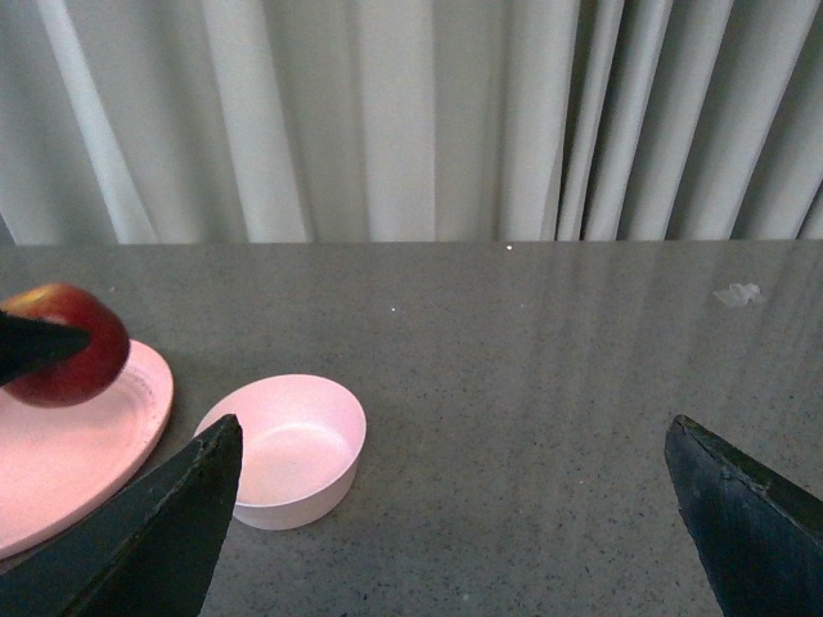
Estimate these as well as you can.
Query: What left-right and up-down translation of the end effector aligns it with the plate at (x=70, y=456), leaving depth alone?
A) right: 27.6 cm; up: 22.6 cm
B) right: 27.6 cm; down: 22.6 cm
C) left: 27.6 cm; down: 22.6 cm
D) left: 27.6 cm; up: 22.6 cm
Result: C
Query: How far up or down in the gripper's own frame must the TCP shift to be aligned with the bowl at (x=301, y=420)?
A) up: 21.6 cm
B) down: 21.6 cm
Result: B
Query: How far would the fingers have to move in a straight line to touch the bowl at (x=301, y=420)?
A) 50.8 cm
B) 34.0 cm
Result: B
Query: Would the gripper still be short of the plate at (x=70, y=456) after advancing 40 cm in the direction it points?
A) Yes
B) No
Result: B
